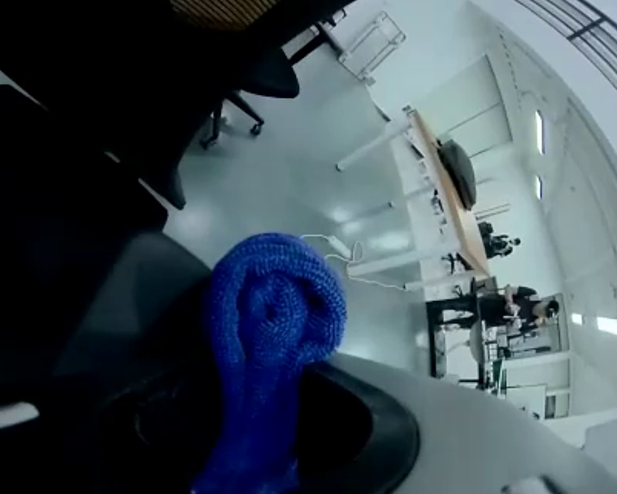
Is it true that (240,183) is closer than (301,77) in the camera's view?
Yes

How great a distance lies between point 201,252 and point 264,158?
76.7cm

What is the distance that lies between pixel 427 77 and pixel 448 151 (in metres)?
3.776

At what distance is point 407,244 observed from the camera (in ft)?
8.704

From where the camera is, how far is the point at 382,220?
2.345 metres

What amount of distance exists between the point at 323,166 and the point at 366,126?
1637 millimetres

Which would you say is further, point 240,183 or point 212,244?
point 240,183

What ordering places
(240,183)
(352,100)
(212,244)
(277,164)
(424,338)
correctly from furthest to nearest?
(352,100)
(424,338)
(277,164)
(240,183)
(212,244)

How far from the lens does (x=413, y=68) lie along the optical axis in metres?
3.512

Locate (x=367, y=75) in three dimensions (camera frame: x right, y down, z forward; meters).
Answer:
(1.201, -3.059, 3.634)

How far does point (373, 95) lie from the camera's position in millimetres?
4102

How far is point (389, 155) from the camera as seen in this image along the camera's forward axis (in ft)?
10.575

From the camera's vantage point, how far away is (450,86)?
381.8 cm

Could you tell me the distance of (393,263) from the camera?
1.373 metres

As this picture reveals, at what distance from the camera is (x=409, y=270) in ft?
7.851

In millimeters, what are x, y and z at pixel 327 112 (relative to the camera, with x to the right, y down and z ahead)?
(248, -1427, 2279)

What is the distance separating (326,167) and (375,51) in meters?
3.153
